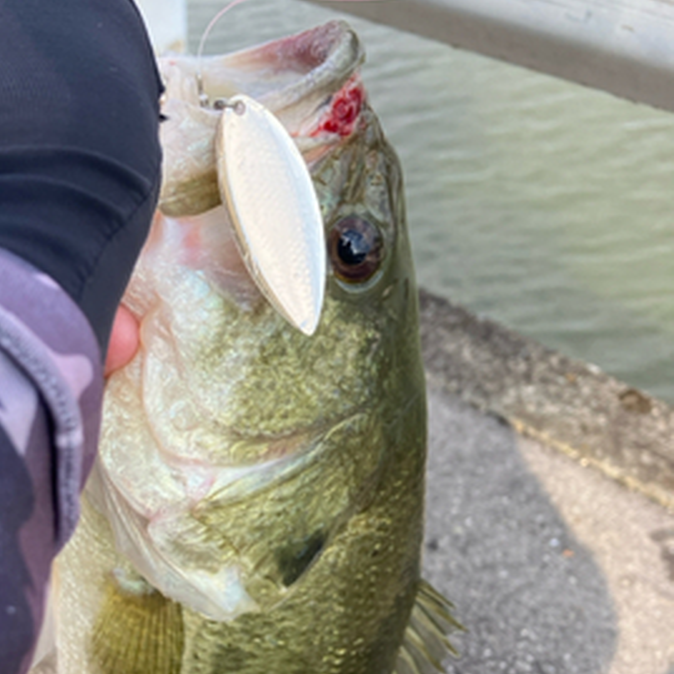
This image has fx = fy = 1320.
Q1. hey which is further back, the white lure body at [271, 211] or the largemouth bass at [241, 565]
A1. The largemouth bass.

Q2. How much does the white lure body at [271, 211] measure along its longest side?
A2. 6.0 cm.

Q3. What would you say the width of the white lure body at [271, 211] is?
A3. 2.2 cm.

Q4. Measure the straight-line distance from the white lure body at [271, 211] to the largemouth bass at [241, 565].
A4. 10.8 cm.

